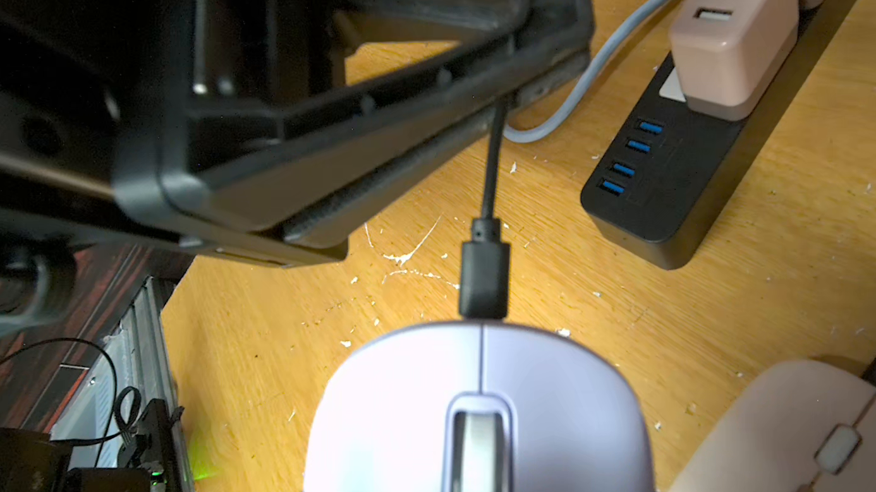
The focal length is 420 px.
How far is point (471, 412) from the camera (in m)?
0.066
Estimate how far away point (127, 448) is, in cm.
39.1
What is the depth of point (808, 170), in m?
0.178
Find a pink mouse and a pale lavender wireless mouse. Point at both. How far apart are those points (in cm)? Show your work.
Pink mouse: pixel (818, 474), depth ≈ 13.0 cm
Pale lavender wireless mouse: pixel (476, 455), depth ≈ 6.4 cm
Gap across the image ≈ 11.3 cm
Depth gap = 13.0 − 6.4 = 6.6 cm
Total distance = √(gap across the image² + depth gap²) = √(11.3² + 6.6²) = 13.1 cm
